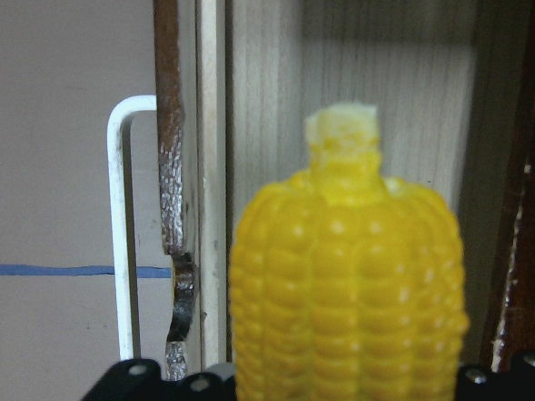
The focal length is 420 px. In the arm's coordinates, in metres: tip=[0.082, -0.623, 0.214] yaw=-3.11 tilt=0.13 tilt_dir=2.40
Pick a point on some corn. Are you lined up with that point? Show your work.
Corn: pixel (351, 283)
Spot straight below the gripper: (282, 199)
Offset right in the image ≈ -0.007 m (as if seen from straight overhead; perspective puts the point's pixel right of the landing spot)
Offset up in the image ≈ 0.052 m (as if seen from straight overhead; perspective puts the point's pixel below the landing spot)
Image right, in the arm's axes = (cos(yaw), sin(yaw)) = (cos(-3.11), sin(-3.11)) = (-1.000, -0.032)
Image up, in the arm's axes = (-sin(yaw), cos(yaw)) = (0.032, -1.000)
Move = offset right · image right + offset up · image up = -0.007 · (-1.000, -0.032) + 0.052 · (0.032, -1.000) = (0.009, -0.052) m
New position = tip + move = (0.082, -0.623) + (0.009, -0.052) = (0.091, -0.675) m
Distance to move = √(0.009² + (-0.052)²) = 0.053 m
Lined up (within 0.02 m)? 0.053 ≥ 0.02, so no
